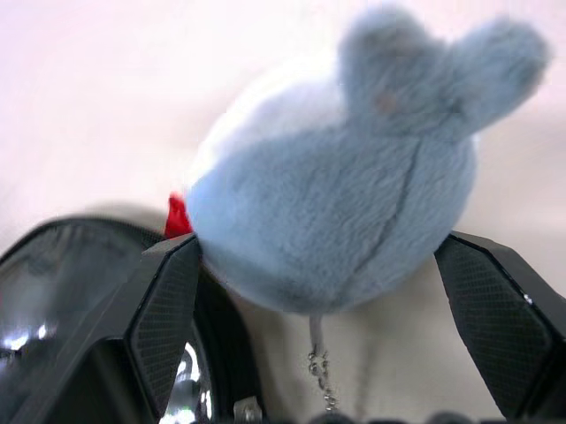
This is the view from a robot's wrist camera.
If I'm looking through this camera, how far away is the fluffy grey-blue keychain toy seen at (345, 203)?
Roughly 7.5 cm.
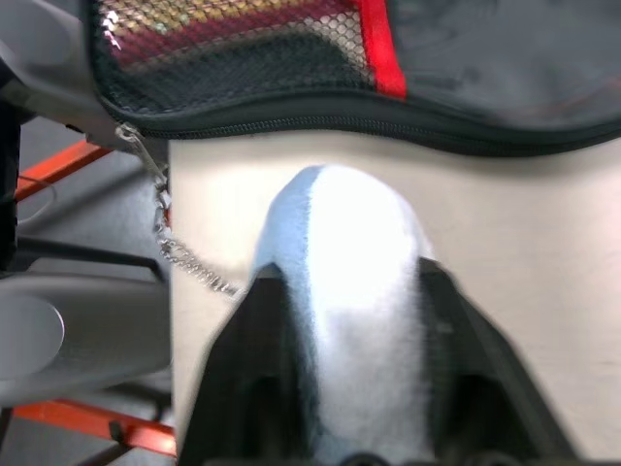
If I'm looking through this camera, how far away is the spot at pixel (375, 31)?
Roughly 15.4 cm.
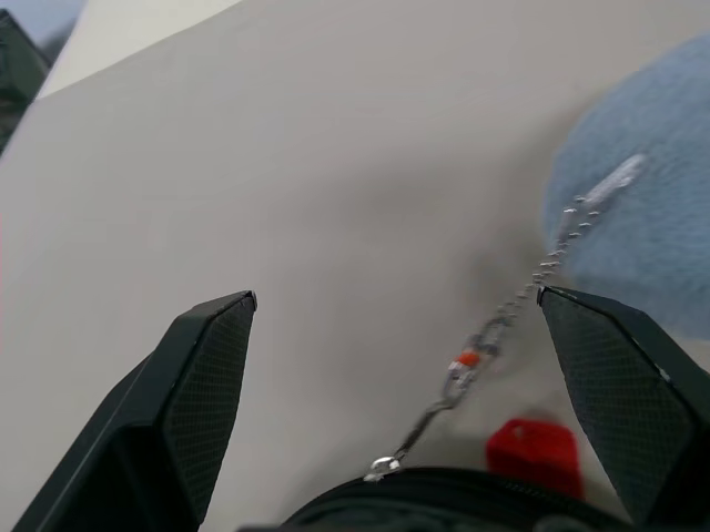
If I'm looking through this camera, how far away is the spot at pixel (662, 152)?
Roughly 9.9 cm.
